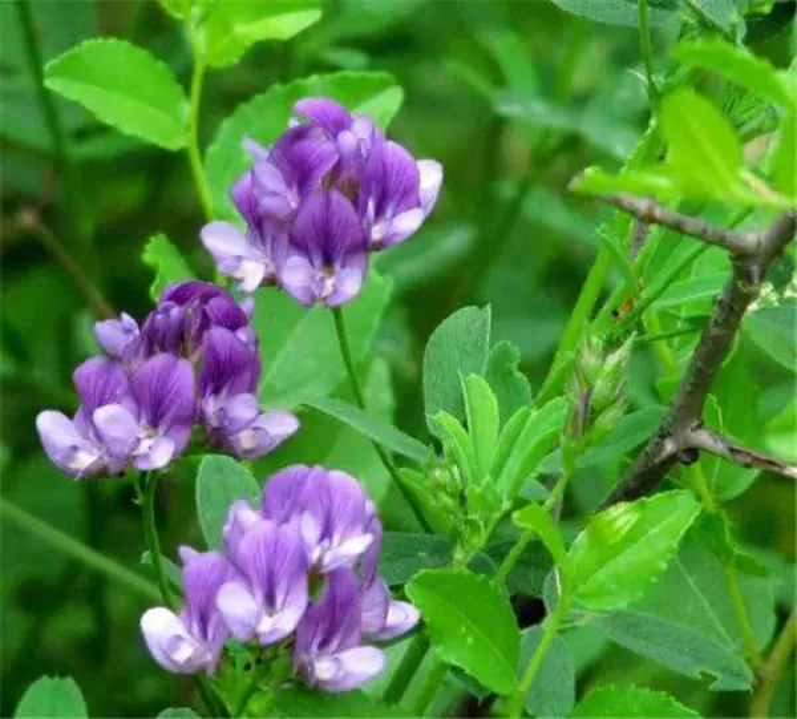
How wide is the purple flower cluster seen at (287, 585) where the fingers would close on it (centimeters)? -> 2.1 cm.
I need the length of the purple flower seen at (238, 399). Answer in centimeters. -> 1.2 cm.
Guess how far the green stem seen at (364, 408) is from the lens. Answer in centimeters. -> 25.3 cm.
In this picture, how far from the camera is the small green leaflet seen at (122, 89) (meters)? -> 0.290 m.
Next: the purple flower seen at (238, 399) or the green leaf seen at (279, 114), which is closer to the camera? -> The purple flower.
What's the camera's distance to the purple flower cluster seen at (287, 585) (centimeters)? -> 22.2 cm.
